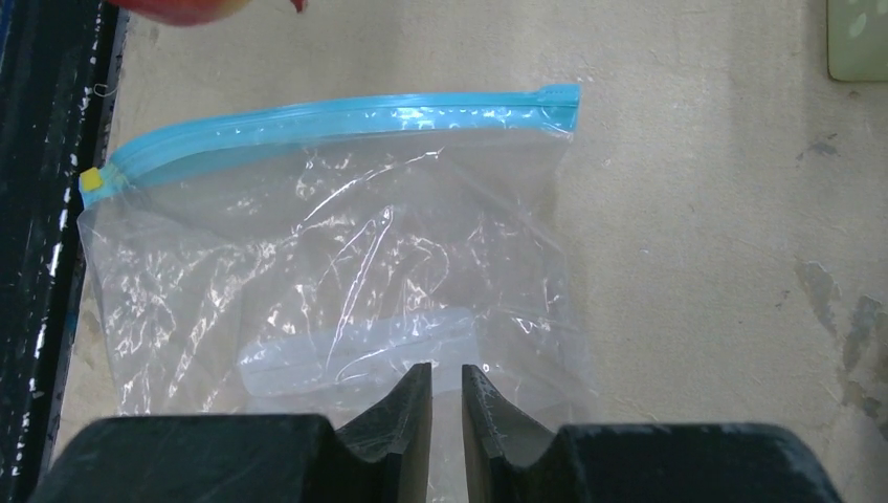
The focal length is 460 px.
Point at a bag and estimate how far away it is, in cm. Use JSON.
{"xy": [322, 252], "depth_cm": 23.4}
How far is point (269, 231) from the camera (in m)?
0.238
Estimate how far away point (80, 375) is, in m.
0.247
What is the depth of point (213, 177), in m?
0.238
